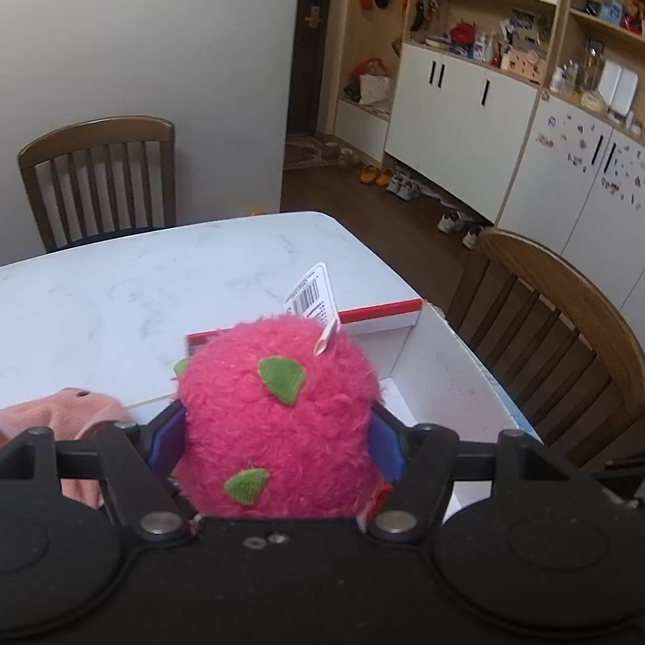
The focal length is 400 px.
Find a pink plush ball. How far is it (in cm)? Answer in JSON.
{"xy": [310, 445], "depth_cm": 11.5}
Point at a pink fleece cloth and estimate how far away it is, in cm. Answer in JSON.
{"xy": [76, 414], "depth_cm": 28.3}
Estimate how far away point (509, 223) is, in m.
1.749
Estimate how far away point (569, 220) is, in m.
1.414
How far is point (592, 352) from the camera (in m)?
0.516
